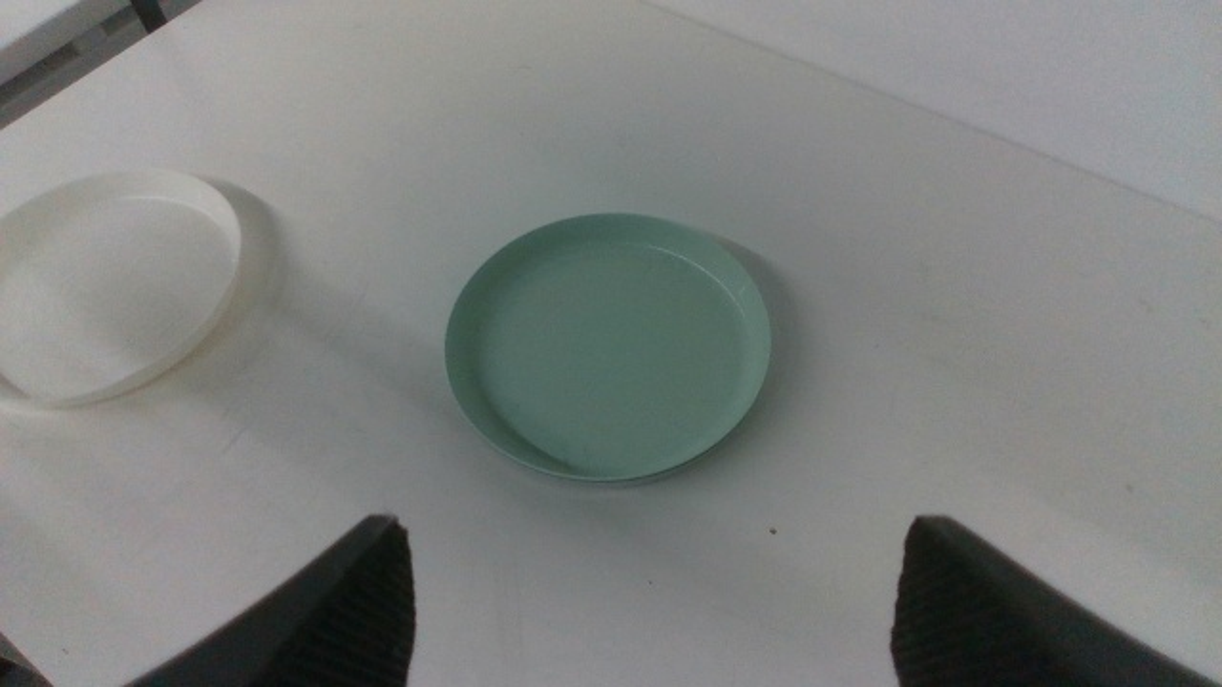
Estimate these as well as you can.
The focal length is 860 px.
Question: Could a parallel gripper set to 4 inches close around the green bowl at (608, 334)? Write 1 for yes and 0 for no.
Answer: 0

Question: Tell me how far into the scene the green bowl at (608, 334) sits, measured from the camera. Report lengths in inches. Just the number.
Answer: 20

